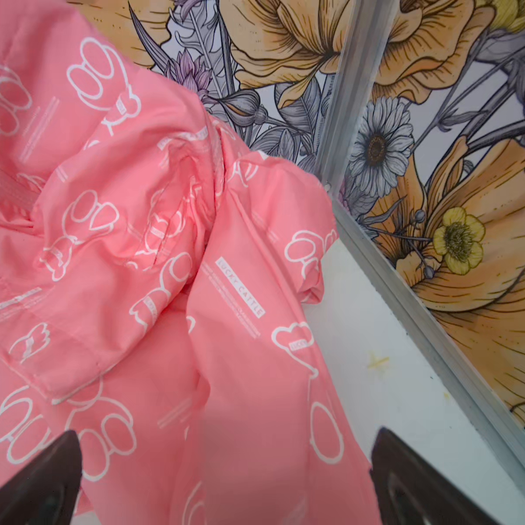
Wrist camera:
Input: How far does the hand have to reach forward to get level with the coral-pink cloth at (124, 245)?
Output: 5.2 inches.
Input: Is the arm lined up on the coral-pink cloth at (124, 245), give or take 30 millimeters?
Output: No.
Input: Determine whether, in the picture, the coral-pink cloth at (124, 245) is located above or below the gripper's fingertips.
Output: Above.
